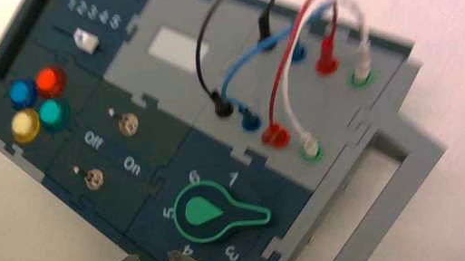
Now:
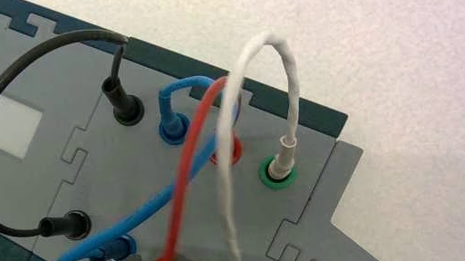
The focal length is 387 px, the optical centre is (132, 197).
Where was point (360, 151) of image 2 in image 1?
[418, 67]
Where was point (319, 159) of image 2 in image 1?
[390, 69]
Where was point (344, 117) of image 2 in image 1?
[411, 43]
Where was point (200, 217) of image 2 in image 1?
[306, 105]
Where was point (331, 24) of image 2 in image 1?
[424, 6]
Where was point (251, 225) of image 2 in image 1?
[339, 109]
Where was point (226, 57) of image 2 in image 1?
hidden
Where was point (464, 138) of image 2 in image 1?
out of view
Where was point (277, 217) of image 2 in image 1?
[358, 105]
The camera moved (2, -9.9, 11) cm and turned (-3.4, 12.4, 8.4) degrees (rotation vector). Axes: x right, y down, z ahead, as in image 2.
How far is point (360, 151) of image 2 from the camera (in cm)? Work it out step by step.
Same point in image 1: (418, 67)
Lens distortion: small
Without the rotation = (418, 67) rotated by (3.4, -12.4, -8.4) degrees = (289, 27)
Parallax in y = 27 − 151 = -124 px
Pixels from centre = 27 − 197 = -170 px
Depth = (focal length × move down − pixels from centre × move ahead) ÷ parallax = (387 × (-9.9) − (-170) × 11) ÷ (-124) = (-3831.3 − (-1870)) ÷ (-124) = -1961.3 ÷ (-124) = 15.8 cm
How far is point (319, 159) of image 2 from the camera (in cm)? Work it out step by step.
Same point in image 1: (390, 69)
Lens distortion: small
Without the rotation = (390, 69) rotated by (3.4, -12.4, -8.4) degrees = (267, 30)
Parallax in y = 30 − 159 = -129 px
Pixels from centre = 30 − 197 = -167 px
Depth = (focal length × move down − pixels from centre × move ahead) ÷ parallax = (387 × (-9.9) − (-167) × 11) ÷ (-129) = (-3831.3 − (-1837)) ÷ (-129) = -1994.3 ÷ (-129) = 15.5 cm
